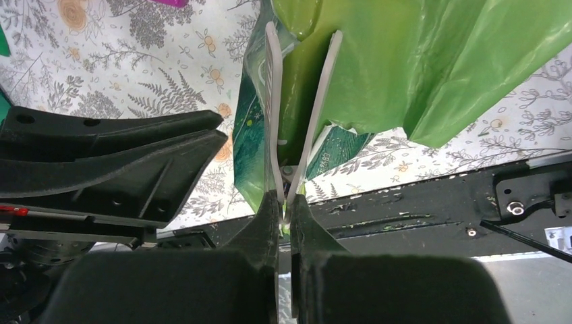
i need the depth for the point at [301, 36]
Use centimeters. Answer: 11.2 cm
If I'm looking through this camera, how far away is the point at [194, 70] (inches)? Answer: 13.4 in
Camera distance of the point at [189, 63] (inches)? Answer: 13.3 in
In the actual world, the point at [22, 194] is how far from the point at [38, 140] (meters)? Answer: 0.040 m
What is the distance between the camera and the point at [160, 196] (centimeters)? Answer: 20.4 cm
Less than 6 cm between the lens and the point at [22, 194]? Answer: No
